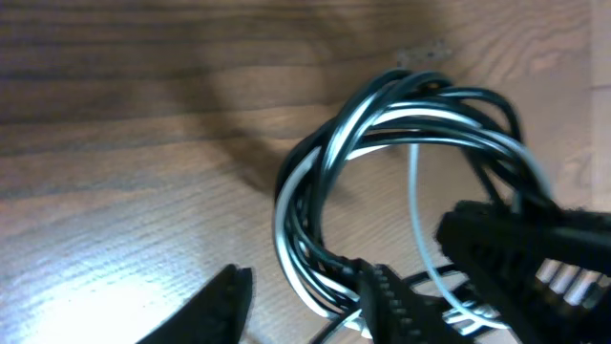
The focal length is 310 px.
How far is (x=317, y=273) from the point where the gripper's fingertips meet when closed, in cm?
2.9

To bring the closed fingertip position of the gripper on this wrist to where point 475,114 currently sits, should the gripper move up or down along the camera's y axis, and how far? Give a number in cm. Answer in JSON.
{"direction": "up", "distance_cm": 5.4}

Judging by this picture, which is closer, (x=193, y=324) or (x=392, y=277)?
(x=193, y=324)

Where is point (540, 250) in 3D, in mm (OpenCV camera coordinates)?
(84, 28, 111)

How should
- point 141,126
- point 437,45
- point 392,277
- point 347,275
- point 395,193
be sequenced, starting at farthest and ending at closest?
1. point 437,45
2. point 395,193
3. point 141,126
4. point 347,275
5. point 392,277

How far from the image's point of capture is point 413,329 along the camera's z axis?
6.2 cm

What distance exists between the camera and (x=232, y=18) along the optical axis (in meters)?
0.171

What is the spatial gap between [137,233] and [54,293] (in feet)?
0.129

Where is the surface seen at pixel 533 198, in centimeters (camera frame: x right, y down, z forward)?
(8.4, 1.0, 11.4)

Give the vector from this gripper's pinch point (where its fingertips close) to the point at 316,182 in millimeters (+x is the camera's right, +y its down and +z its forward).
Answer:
(4, -30, 15)

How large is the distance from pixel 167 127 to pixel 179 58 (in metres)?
0.036

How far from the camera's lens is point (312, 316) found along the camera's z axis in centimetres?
21.8

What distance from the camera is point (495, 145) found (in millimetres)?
108

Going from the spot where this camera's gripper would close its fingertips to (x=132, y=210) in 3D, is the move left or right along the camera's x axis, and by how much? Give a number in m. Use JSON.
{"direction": "left", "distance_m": 0.084}

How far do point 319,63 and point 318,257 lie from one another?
5.38 inches

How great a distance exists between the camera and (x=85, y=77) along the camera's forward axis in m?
0.135

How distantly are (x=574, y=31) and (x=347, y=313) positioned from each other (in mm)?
626

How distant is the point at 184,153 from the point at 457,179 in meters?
0.269

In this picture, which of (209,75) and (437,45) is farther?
(437,45)

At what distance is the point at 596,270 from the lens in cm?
9.8

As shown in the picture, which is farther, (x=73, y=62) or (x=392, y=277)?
(x=73, y=62)

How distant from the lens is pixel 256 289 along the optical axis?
0.190 m

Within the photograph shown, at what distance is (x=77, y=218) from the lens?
136 millimetres

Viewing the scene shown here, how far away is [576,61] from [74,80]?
2.244 feet

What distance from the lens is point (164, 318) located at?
16.0 cm

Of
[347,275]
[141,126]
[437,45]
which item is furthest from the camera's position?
[437,45]

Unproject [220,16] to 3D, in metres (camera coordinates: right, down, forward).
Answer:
(-0.048, -0.084, 0.167)
